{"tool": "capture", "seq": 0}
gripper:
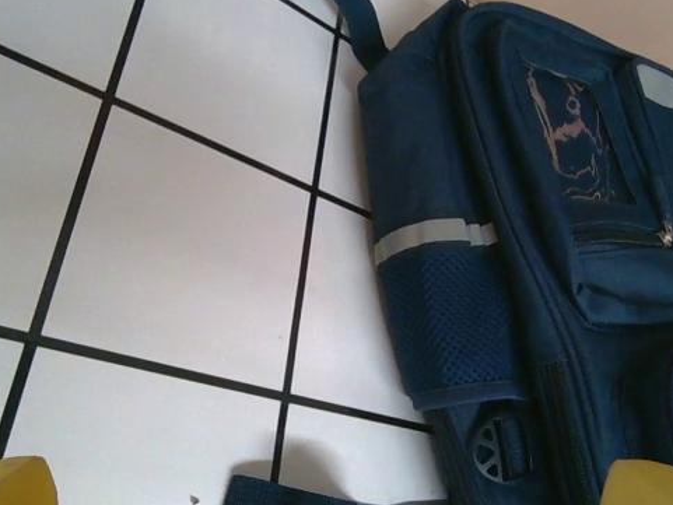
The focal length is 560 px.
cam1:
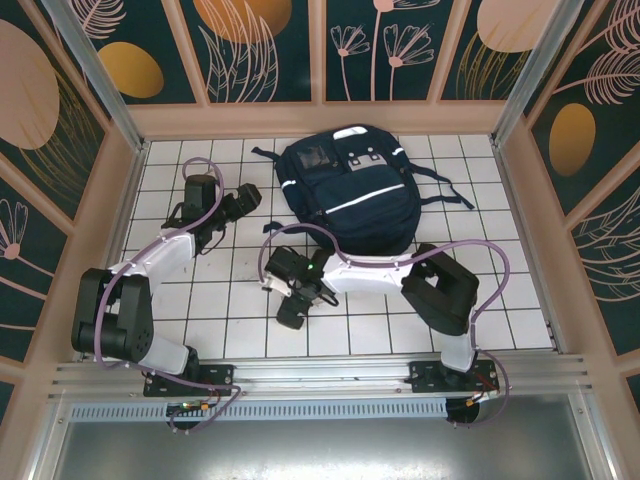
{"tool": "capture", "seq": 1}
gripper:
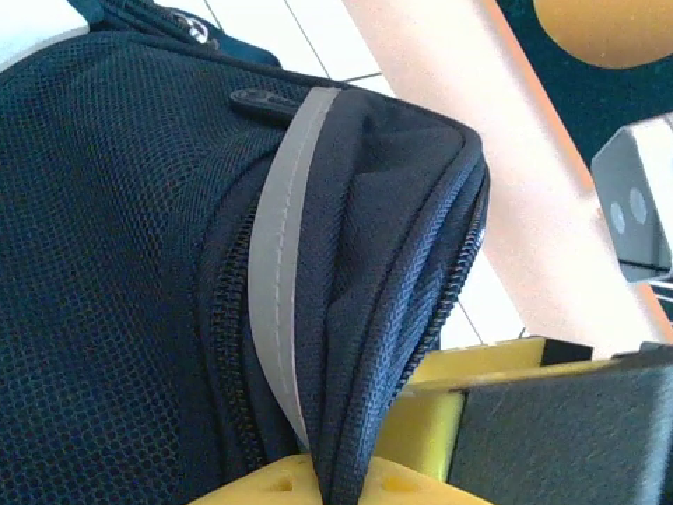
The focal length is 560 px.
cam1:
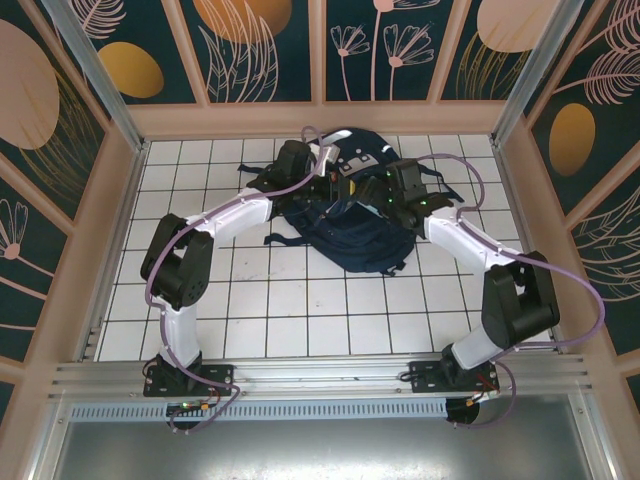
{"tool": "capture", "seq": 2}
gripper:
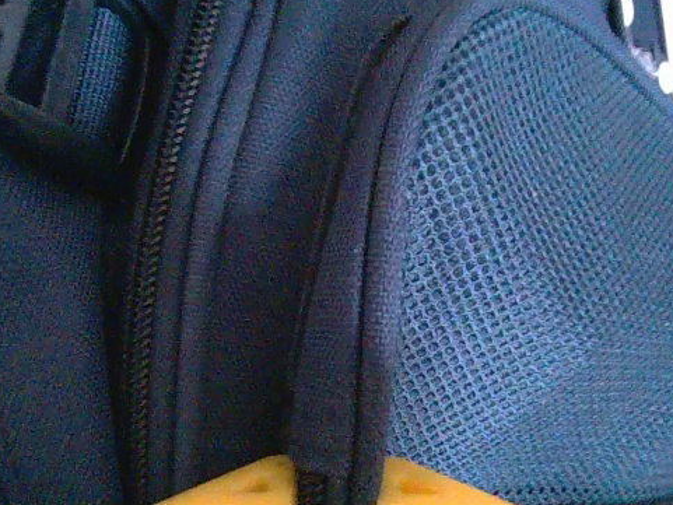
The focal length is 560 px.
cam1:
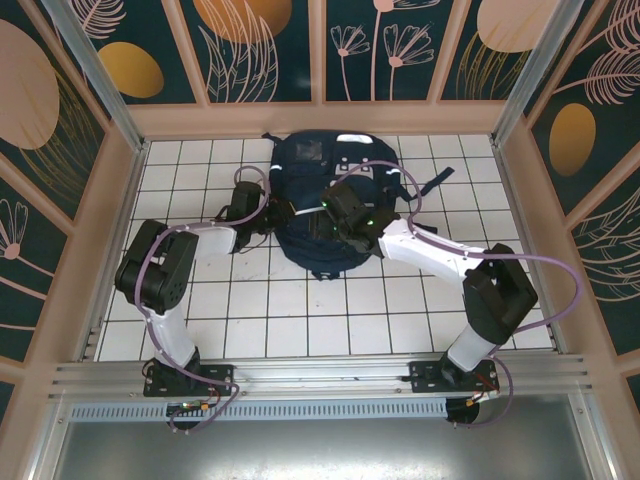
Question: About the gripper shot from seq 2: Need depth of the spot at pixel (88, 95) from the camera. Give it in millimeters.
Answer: Approximately 102 mm

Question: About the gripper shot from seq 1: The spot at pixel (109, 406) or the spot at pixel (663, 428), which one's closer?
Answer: The spot at pixel (663, 428)

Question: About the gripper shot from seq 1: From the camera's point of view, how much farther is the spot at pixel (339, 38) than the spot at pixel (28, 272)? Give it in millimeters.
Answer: Approximately 390 mm

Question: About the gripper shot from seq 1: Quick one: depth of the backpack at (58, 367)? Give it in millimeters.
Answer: Approximately 128 mm

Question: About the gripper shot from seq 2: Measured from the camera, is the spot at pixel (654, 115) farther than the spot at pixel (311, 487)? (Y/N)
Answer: Y

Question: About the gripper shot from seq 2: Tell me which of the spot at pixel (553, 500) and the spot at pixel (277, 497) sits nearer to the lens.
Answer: The spot at pixel (277, 497)

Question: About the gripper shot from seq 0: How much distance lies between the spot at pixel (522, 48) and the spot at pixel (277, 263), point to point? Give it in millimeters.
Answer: Approximately 181 mm

